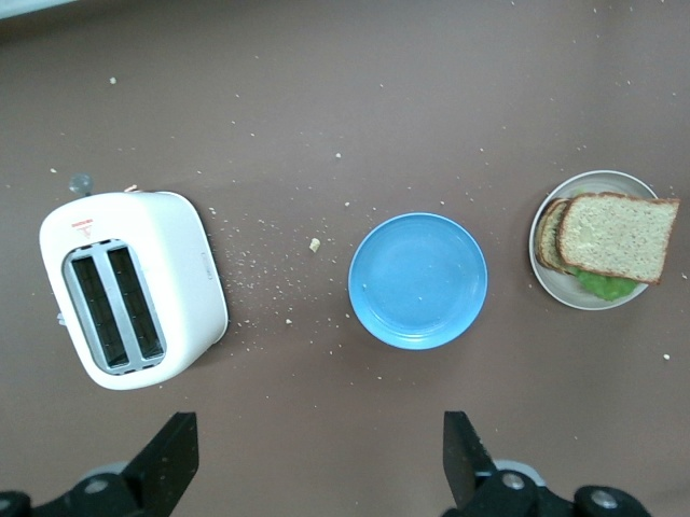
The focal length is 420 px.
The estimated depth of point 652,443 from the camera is 65 centimetres.
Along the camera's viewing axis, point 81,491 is 10 centimetres out.
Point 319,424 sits 65 centimetres from the camera.
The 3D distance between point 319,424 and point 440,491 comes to 22 centimetres.
